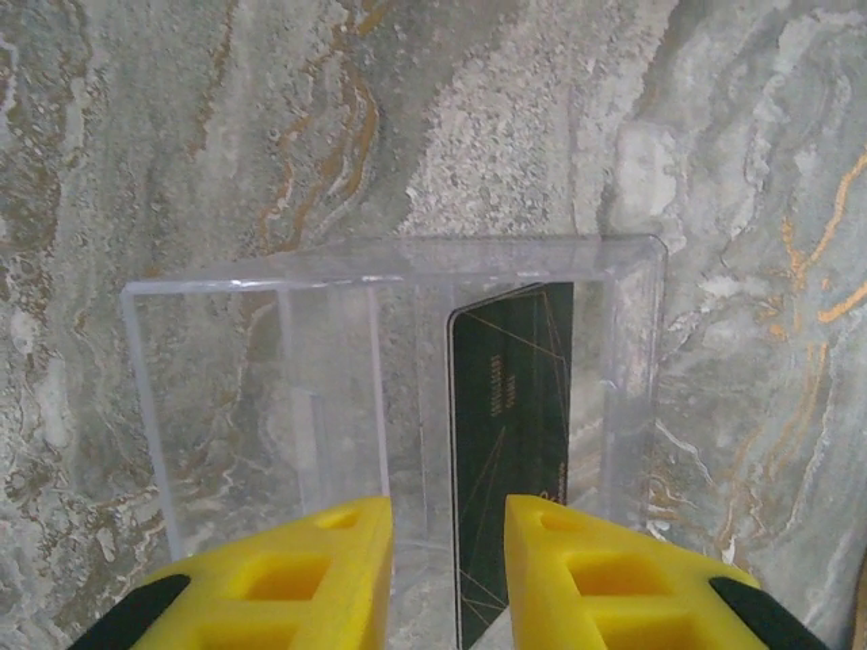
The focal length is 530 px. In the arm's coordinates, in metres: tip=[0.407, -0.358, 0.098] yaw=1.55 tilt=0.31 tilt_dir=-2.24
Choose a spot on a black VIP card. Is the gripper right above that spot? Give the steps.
Black VIP card: at (510, 351)
Going straight down, the gripper lands at: (476, 456)
Offset right in the picture ≈ 0.005 m
Offset up in the picture ≈ 0.020 m
Picture right, in the arm's axes = (cos(yaw), sin(yaw)) = (cos(1.55), sin(1.55)) = (0.021, 1.000)
Picture up, in the arm's axes = (-sin(yaw), cos(yaw)) = (-1.000, 0.021)
Move = offset right * picture right + offset up * picture up = 0.005 * (0.021, 1.000) + 0.020 * (-1.000, 0.021) = (-0.020, 0.005) m
New position = tip + move = (0.407, -0.358) + (-0.020, 0.005) = (0.387, -0.353) m
Length of the move = sqrt((-0.020)^2 + 0.005^2) = 0.021 m
Lined up (within 0.02 m)? 0.021 >= 0.02, so no
